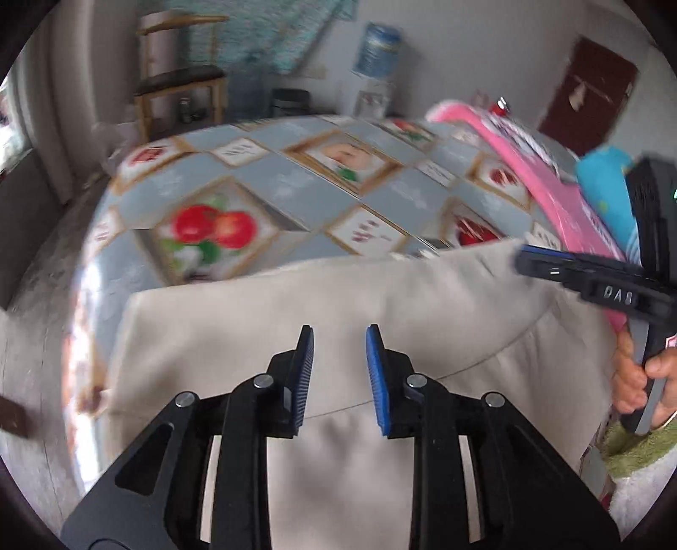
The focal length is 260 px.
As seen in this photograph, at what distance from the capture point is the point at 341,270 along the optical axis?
175 millimetres

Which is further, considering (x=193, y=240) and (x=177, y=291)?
(x=193, y=240)

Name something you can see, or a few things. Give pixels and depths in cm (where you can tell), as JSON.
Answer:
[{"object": "large cream garment", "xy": [339, 305], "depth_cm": 16.5}, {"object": "pink blanket", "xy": [529, 169], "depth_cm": 44.2}, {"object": "blue fruit-print cover", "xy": [296, 186], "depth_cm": 27.9}, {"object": "wooden chair", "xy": [182, 85], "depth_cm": 71.2}, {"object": "water dispenser", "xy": [377, 51]}, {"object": "dark door", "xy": [593, 89]}]

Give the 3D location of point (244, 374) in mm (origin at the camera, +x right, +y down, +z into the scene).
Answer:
(-55, 60, 134)

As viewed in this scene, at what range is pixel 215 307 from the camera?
0.151 m

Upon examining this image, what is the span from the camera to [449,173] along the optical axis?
15.21 inches

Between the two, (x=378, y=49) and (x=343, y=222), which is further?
(x=378, y=49)

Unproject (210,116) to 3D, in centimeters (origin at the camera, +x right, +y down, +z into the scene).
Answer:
(-82.5, -98.0, 130.1)

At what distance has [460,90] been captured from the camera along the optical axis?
1622 millimetres

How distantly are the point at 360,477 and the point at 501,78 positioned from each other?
271.5cm

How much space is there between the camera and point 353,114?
1519mm

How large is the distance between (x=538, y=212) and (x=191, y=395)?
50.3 centimetres

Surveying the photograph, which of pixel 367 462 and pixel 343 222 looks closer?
pixel 367 462

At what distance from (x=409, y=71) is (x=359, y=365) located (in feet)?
6.696

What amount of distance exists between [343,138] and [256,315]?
1.080 feet

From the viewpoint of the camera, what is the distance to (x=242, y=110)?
131.4 centimetres

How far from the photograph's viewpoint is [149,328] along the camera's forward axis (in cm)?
13.1

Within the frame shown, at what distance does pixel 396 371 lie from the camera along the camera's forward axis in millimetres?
86
